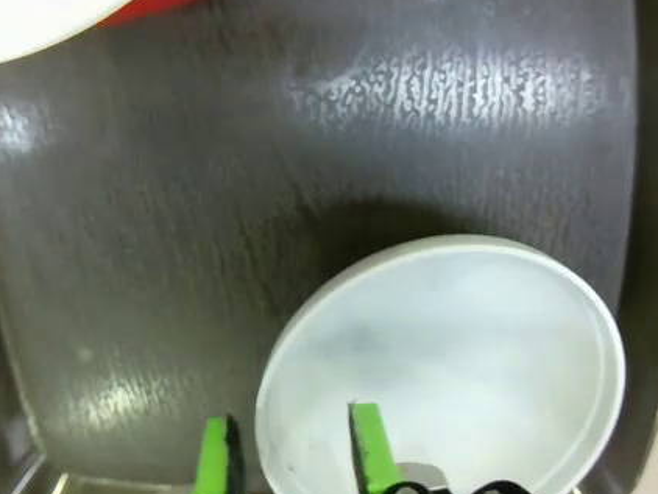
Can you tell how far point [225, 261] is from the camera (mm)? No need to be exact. Around 201 millimetres
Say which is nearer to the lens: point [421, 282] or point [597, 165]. Point [421, 282]
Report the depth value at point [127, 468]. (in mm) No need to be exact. Around 226 millimetres
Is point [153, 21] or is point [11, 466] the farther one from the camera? Point [11, 466]
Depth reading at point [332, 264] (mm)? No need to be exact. Around 206 millimetres
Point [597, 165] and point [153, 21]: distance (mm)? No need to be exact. Around 173 millimetres
